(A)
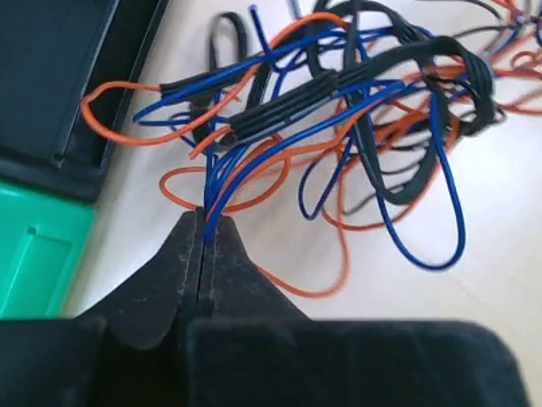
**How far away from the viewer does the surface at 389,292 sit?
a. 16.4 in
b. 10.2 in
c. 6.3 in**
b

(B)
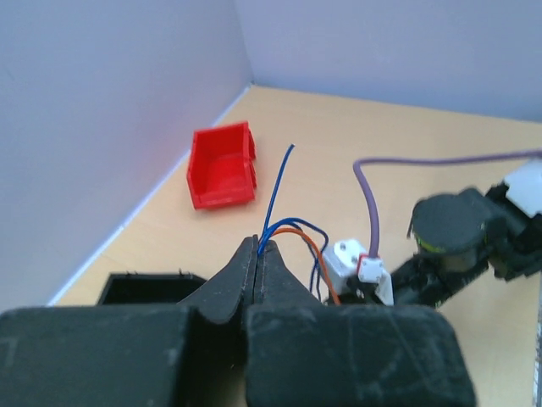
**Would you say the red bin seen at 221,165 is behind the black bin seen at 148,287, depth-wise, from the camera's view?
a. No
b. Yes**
b

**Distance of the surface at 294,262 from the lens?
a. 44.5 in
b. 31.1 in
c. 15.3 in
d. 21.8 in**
d

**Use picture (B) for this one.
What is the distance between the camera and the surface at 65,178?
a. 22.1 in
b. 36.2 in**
a

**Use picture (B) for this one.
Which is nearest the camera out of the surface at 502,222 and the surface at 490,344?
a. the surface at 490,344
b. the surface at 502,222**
b

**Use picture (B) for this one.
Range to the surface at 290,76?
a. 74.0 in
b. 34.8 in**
b

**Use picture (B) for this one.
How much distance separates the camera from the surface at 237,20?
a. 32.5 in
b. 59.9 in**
a

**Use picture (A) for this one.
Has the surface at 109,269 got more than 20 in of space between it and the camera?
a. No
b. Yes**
a

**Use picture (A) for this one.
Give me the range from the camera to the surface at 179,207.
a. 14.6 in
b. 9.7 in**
b

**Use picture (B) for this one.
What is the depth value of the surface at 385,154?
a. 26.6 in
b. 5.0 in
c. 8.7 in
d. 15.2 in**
a

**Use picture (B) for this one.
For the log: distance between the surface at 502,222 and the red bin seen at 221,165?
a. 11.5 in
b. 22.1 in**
b

